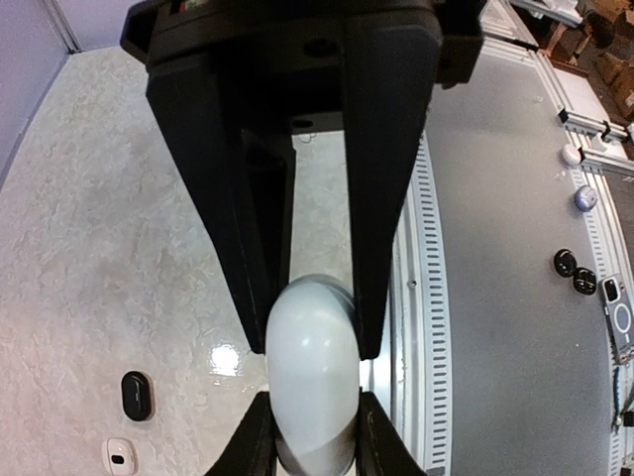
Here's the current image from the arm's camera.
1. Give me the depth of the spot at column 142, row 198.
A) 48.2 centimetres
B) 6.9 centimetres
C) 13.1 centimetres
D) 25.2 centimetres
A) 48.2 centimetres
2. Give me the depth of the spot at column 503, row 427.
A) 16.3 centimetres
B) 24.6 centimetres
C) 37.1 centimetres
C) 37.1 centimetres
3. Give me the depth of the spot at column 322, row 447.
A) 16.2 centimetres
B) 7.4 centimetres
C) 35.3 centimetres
B) 7.4 centimetres
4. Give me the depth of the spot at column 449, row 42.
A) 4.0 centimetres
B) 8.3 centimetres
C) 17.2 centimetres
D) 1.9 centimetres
B) 8.3 centimetres
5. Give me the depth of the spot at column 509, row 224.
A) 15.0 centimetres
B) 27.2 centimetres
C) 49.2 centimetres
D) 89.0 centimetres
C) 49.2 centimetres
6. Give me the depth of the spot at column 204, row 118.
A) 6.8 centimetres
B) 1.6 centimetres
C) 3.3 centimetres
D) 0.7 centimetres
A) 6.8 centimetres
